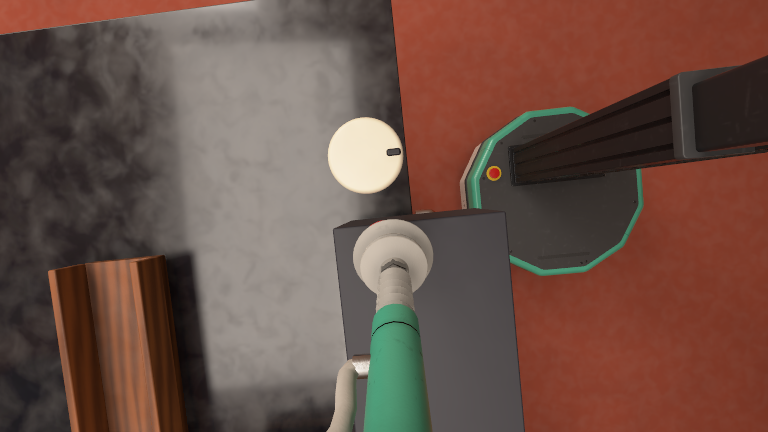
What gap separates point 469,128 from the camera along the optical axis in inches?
52.85

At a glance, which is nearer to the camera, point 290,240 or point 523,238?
point 290,240

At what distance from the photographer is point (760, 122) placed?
1.184 ft

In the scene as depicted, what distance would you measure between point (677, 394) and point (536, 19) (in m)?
1.59

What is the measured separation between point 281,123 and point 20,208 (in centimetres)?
37.2

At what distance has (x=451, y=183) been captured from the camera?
1.36 m

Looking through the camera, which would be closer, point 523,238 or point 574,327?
point 523,238

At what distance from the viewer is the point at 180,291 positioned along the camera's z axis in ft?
1.47

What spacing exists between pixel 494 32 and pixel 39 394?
1573 mm

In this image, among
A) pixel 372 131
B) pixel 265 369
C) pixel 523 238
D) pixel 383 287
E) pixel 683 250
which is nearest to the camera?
pixel 383 287

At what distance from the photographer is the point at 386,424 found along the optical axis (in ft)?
0.27

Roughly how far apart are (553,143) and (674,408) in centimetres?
133.9

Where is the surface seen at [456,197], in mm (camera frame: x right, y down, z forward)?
(291, -74, 1358)

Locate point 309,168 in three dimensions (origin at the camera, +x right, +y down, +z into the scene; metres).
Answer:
(-0.095, -0.061, 0.433)

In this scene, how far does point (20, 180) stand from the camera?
0.45 metres

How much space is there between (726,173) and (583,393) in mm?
1025

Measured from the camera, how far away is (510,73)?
52.18 inches

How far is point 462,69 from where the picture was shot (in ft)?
4.37

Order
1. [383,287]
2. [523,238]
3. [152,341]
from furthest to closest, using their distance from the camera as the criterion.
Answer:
1. [523,238]
2. [152,341]
3. [383,287]

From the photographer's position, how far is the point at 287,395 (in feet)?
1.47

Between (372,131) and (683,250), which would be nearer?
(372,131)

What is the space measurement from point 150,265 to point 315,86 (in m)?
0.30

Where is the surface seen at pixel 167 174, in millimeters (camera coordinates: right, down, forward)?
(-283, -54, 442)
